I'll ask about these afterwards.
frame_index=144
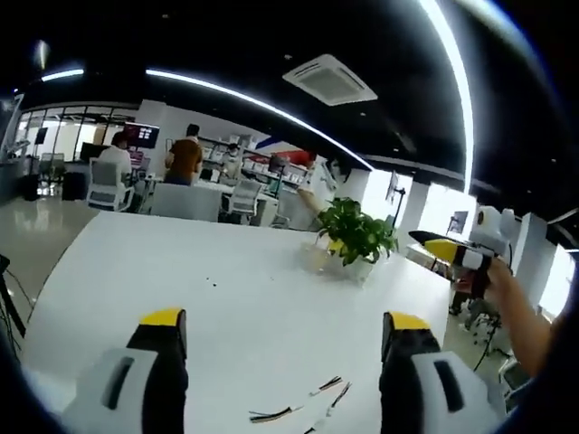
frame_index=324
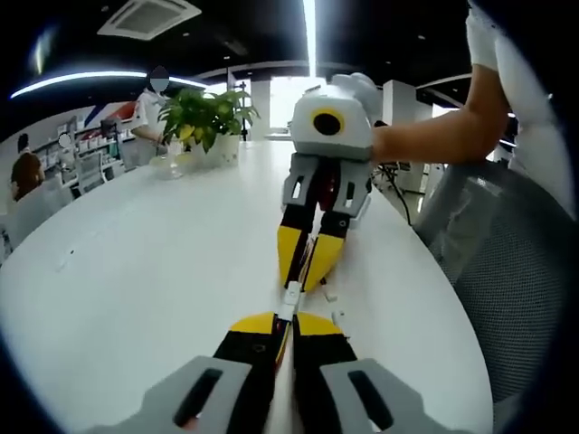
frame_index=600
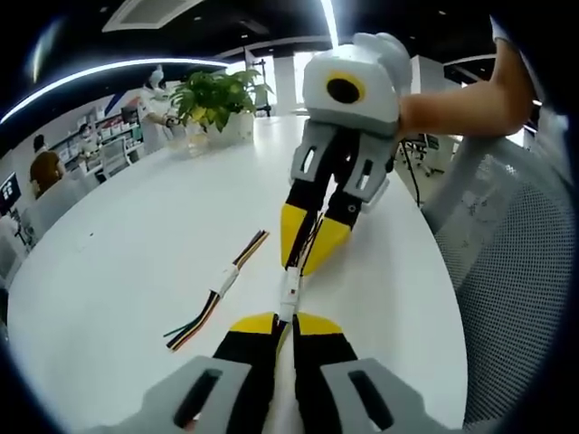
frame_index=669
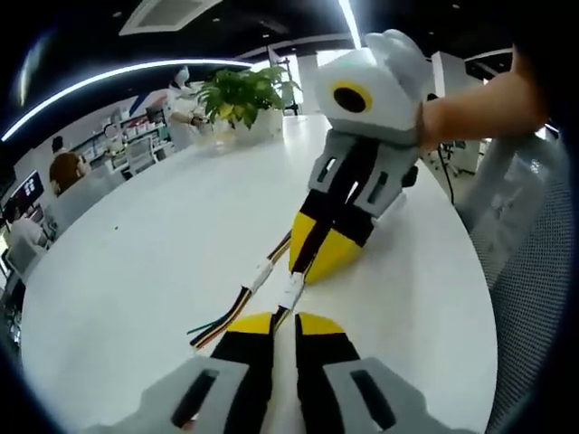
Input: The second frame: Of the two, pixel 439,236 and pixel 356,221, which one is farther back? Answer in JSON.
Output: {"value": "pixel 439,236"}
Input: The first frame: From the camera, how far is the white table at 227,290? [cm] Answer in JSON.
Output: {"value_cm": 49.0}
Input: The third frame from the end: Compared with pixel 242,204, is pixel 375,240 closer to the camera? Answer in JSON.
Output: {"value": true}
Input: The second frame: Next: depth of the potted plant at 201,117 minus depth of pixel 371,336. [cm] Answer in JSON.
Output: {"value_cm": 38.9}
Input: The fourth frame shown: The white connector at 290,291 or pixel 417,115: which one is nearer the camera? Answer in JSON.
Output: {"value": "pixel 417,115"}
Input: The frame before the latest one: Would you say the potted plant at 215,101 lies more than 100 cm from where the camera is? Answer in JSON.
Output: {"value": false}
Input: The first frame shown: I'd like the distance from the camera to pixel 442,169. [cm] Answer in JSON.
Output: {"value_cm": 381.0}
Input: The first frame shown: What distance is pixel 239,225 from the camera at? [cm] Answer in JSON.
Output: {"value_cm": 114.9}
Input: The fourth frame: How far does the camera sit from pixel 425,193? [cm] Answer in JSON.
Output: {"value_cm": 24.6}
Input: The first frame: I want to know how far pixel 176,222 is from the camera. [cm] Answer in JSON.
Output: {"value_cm": 85.6}
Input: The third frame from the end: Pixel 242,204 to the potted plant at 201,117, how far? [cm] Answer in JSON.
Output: {"value_cm": 41.3}
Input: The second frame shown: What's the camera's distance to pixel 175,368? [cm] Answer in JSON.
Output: {"value_cm": 9.2}
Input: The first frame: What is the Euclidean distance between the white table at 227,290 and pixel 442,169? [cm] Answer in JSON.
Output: {"value_cm": 584.7}
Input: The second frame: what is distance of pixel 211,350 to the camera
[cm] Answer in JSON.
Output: {"value_cm": 11.4}
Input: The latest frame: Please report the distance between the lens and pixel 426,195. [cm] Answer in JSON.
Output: {"value_cm": 23.8}
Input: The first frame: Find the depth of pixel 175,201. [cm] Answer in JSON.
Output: {"value_cm": 101.3}
